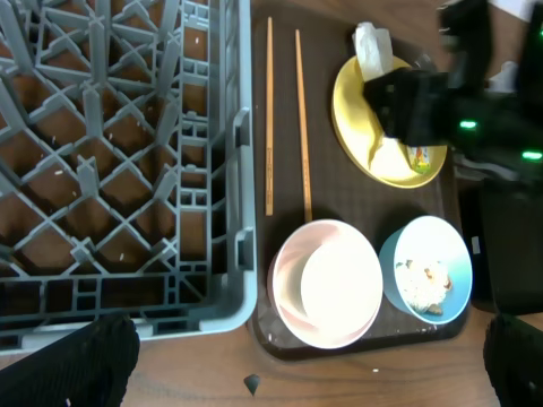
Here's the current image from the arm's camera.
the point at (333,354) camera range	382 millimeters
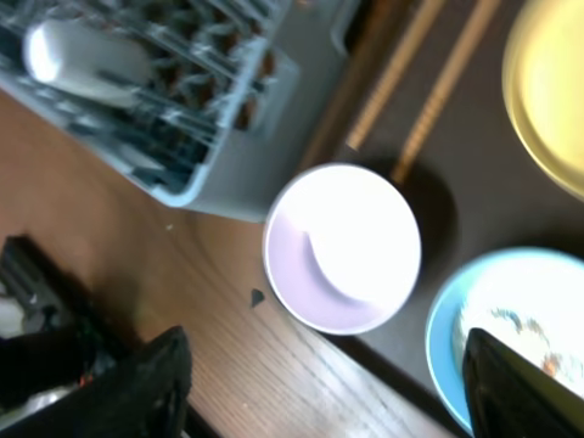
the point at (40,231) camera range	536 millimeters
